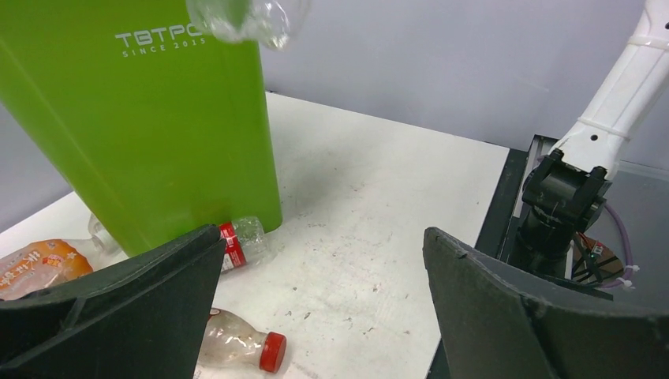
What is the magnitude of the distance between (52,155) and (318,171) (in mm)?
407

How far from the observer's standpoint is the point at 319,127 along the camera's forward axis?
789mm

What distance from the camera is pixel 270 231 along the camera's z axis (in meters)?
0.548

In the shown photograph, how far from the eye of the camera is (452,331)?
11.1cm

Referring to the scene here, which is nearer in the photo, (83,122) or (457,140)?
(83,122)

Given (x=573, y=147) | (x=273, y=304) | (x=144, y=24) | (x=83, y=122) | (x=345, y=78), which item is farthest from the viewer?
(x=345, y=78)

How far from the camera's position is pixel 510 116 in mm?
706

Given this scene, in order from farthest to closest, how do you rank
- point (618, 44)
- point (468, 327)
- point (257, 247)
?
point (618, 44)
point (257, 247)
point (468, 327)

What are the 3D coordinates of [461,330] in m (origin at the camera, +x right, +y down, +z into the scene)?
(0.039, 0.041, 0.103)

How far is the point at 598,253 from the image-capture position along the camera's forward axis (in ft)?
1.596

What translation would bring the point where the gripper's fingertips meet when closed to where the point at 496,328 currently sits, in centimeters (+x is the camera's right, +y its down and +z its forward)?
(4.4, 1.5, -6.9)

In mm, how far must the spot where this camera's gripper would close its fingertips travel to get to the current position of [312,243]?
383

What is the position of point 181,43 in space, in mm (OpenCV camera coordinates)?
(-147, -145, 327)

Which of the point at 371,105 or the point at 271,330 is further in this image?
the point at 371,105

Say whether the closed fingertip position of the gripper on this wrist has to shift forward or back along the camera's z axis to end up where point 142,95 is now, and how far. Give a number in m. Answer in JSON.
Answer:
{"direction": "forward", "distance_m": 0.195}

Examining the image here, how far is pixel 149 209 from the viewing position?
0.435 metres

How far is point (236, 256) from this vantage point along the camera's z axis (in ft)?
1.527

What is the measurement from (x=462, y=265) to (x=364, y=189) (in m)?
0.516

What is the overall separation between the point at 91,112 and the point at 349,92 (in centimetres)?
63.7

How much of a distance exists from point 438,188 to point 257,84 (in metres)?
0.368

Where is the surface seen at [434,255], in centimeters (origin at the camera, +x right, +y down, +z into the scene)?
(3.9, 2.4, 13.2)

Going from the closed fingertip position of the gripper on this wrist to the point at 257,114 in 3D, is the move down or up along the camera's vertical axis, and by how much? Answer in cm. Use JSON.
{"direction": "up", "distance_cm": 11.3}

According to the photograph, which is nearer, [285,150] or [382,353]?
[382,353]

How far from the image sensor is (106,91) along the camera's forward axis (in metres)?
0.329

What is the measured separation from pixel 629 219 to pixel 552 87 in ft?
0.882

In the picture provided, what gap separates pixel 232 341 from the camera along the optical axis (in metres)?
0.371

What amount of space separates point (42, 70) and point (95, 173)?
0.117 m
